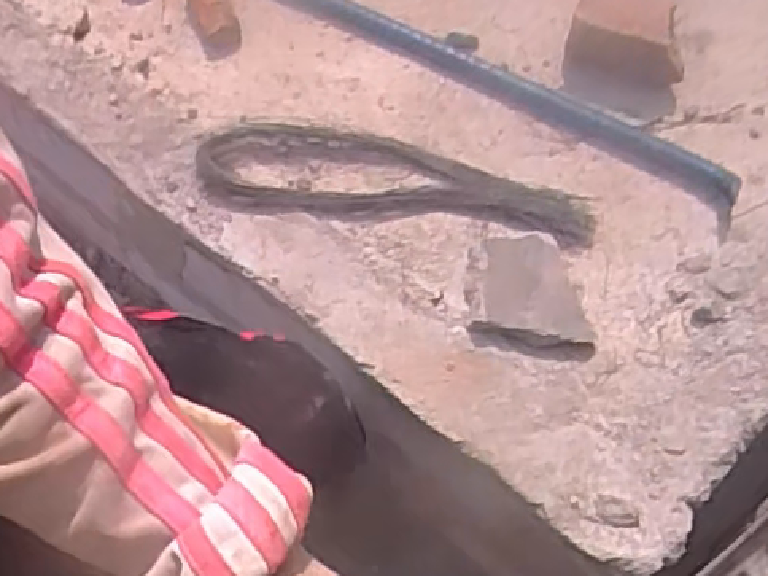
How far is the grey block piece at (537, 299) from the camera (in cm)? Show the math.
Endpoints: (467, 325), (591, 325)
True span ≈ 12.6 cm
Span in the image = 591 - 467 = 124 px
Focal length ≈ 910 px
Distance = focal length * true span / span in the image = 910 * 12.6 / 124 = 92.5 cm
